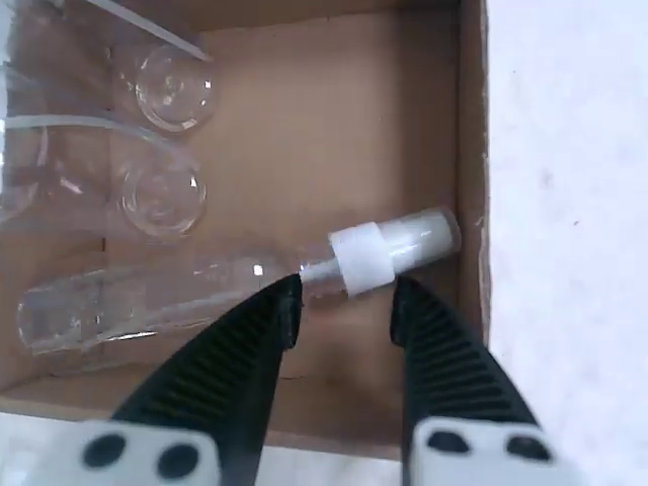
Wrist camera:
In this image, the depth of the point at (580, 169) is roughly 6.5 inches.
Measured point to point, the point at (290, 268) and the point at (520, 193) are 3.7 inches apart.
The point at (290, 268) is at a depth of 7.5 inches.
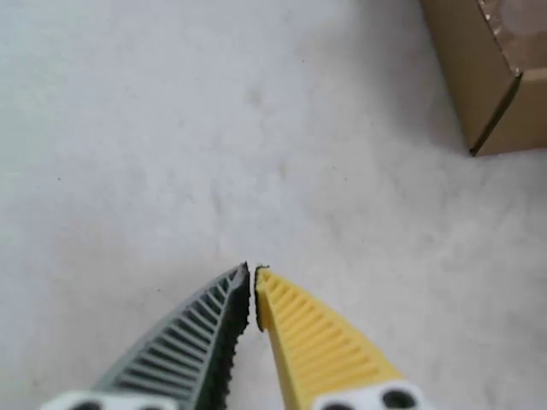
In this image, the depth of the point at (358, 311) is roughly 6.3 inches.
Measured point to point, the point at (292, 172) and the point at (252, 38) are 3.8 inches apart.
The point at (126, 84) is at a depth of 9.4 inches.
